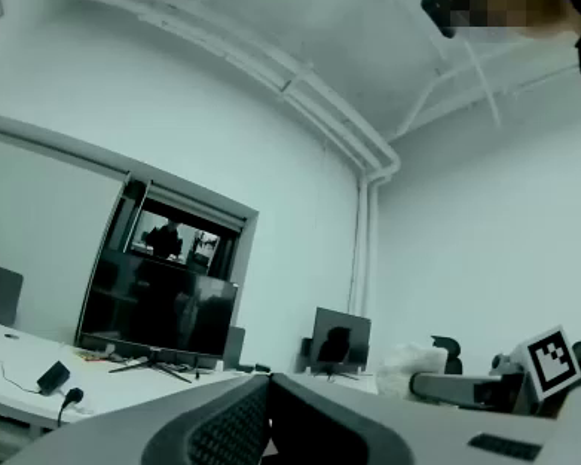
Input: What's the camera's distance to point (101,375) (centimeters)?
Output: 50.2
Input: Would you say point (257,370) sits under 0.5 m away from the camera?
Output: no
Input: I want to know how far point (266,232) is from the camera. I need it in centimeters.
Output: 150.1
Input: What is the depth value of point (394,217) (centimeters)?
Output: 227.4
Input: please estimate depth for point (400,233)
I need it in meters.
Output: 2.153
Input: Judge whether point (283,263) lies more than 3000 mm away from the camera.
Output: no
